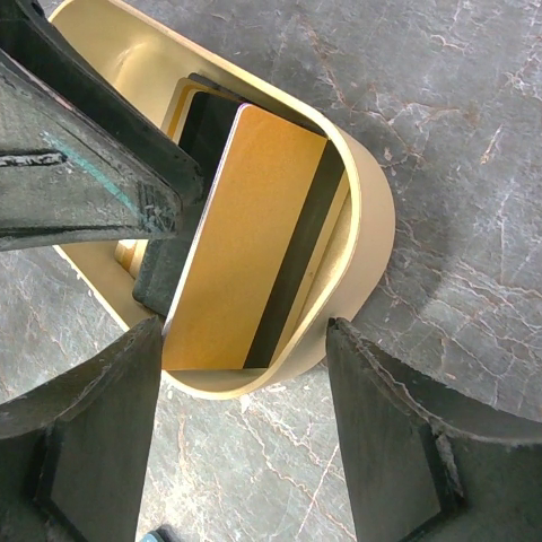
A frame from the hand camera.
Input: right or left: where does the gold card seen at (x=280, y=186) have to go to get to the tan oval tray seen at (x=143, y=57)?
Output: left
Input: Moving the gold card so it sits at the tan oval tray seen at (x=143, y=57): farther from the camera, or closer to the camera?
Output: farther
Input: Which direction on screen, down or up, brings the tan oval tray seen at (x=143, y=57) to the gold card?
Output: down
